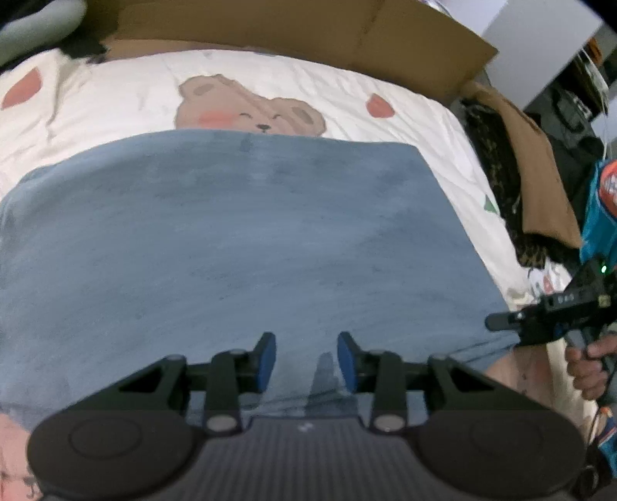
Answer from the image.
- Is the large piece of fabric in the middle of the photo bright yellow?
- No, the large piece of fabric is greyish blue.
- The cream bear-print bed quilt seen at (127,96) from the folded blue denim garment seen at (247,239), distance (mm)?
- 279mm
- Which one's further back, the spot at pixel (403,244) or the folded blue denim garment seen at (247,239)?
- The spot at pixel (403,244)
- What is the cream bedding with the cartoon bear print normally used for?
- It is normally used for covering a bed or keeping someone warm while they sleep.
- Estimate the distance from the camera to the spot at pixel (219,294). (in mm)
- 192mm
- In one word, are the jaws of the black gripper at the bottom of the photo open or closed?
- Open
